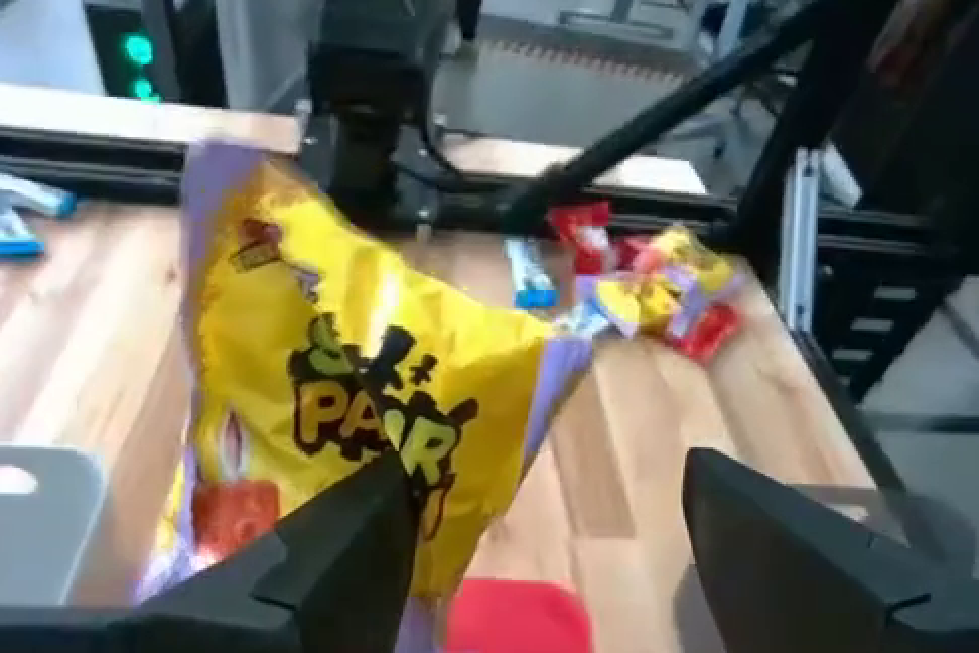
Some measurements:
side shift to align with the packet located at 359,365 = Left 3.1 cm
